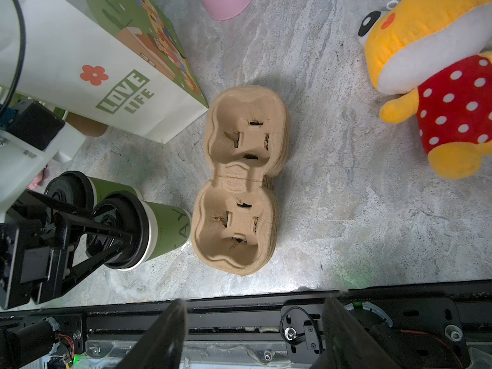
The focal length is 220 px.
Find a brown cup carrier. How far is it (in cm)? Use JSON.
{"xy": [235, 219], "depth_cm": 30.2}
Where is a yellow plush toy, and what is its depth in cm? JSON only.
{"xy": [424, 41], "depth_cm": 20.8}
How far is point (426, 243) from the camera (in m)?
0.257
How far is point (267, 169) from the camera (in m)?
0.251
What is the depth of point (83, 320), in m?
0.429
